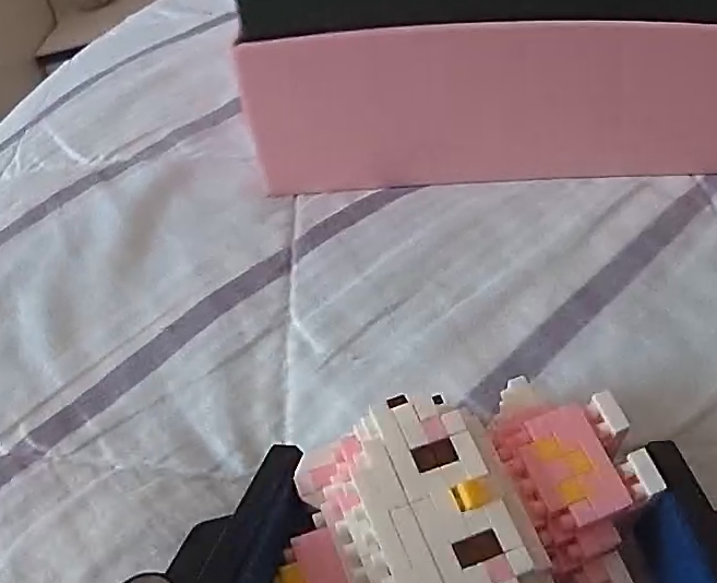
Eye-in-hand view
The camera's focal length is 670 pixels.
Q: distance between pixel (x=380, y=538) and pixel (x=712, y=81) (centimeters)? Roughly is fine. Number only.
13
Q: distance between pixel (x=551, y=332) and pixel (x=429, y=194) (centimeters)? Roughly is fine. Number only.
5
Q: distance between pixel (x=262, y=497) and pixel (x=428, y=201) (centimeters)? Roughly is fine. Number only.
9
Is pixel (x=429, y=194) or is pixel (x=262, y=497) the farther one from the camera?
pixel (x=429, y=194)
